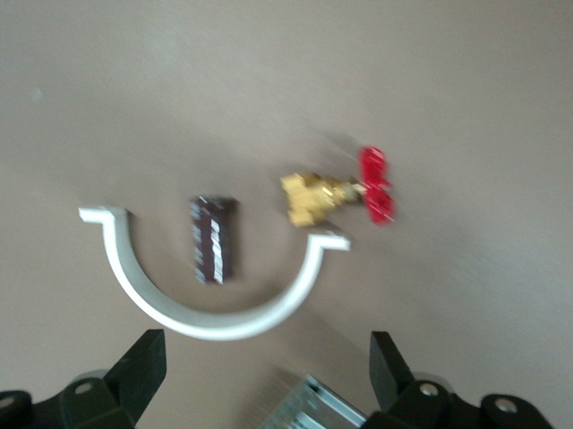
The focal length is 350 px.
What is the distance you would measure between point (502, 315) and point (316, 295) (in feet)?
0.473

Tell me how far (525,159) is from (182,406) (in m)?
0.342

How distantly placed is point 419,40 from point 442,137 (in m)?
0.068

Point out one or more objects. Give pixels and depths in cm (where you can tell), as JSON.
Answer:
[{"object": "white half ring", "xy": [215, 325]}, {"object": "brass valve", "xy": [314, 196], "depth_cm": 23.6}]

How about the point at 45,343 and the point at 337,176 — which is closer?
the point at 337,176

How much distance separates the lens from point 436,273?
264 mm

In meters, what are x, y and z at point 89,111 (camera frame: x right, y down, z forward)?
(-0.153, -0.082, 0.263)

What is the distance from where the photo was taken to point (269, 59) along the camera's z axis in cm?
24.5

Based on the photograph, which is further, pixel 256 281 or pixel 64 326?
pixel 64 326

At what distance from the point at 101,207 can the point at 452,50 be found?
286mm

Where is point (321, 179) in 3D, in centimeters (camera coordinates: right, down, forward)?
(2.3, -2.8, 24.5)

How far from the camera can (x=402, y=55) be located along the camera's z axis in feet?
0.778

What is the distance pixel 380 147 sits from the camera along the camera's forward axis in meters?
0.250

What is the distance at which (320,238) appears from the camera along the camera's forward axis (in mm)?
242

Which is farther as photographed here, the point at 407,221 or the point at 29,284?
the point at 29,284

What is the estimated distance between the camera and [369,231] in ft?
0.861

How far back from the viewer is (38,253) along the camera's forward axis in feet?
0.951

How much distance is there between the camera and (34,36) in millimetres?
256
